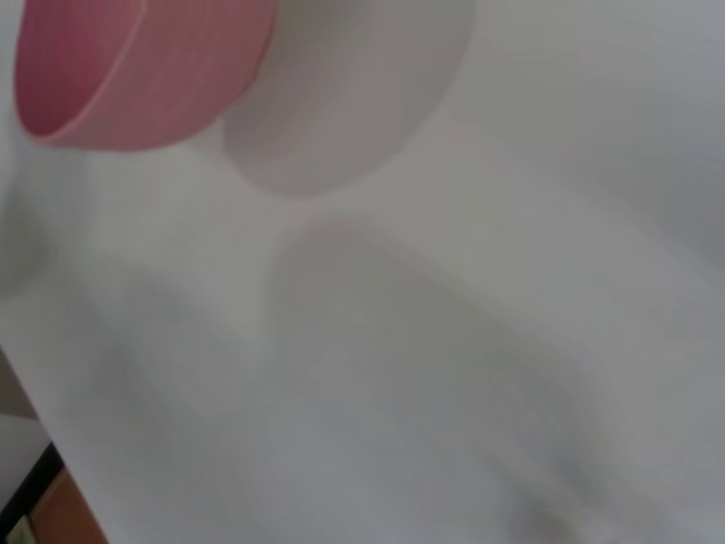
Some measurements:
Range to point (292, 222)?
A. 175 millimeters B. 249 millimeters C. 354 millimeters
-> C. 354 millimeters
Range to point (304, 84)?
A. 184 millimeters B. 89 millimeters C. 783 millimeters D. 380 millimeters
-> D. 380 millimeters
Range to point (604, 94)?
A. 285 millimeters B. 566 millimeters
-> A. 285 millimeters
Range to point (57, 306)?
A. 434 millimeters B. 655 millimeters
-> A. 434 millimeters
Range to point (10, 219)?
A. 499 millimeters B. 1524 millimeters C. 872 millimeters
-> A. 499 millimeters
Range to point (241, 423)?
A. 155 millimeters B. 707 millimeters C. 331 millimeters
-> C. 331 millimeters
